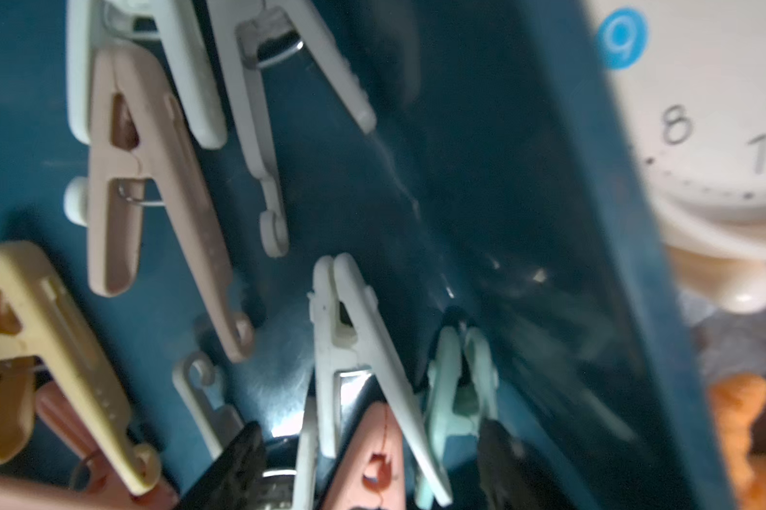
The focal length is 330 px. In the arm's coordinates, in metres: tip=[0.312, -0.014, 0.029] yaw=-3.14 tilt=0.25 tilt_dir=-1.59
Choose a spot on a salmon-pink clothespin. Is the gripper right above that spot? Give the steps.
Salmon-pink clothespin: at (370, 474)
Where the gripper would land: (366, 431)
Offset right in the picture ≈ 0.001 m
Offset up in the picture ≈ -0.014 m
Picture right, in the arm's axes = (cos(yaw), sin(yaw)) = (cos(-3.14), sin(-3.14)) = (-1.000, -0.002)
Picture up, in the arm's axes = (-sin(yaw), cos(yaw)) = (0.002, -1.000)
Move = offset right · picture right + offset up · picture up = 0.001 · (-1.000, -0.002) + (-0.014) · (0.002, -1.000) = (-0.001, 0.014) m
New position = tip + move = (0.312, -0.014) + (-0.001, 0.014) = (0.311, 0.000) m
Length of the move = √((-0.001)² + 0.014²) = 0.014 m
Lined up (within 0.02 m)? 0.014 < 0.02, so yes
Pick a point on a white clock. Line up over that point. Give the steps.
White clock: at (715, 122)
Where the gripper would land: (366, 431)
Offset right in the picture ≈ 0.070 m
Offset up in the picture ≈ 0.081 m
Picture right, in the arm's axes = (cos(yaw), sin(yaw)) = (cos(-3.14), sin(-3.14)) = (-1.000, -0.002)
Picture up, in the arm's axes = (-sin(yaw), cos(yaw)) = (0.002, -1.000)
Move = offset right · picture right + offset up · picture up = 0.070 · (-1.000, -0.002) + 0.081 · (0.002, -1.000) = (-0.070, -0.081) m
New position = tip + move = (0.312, -0.014) + (-0.070, -0.081) = (0.242, -0.095) m
Length of the move = √((-0.070)² + (-0.081)²) = 0.107 m
Lined up to begin with (within 0.02 m)? 0.107 ≥ 0.02, so no
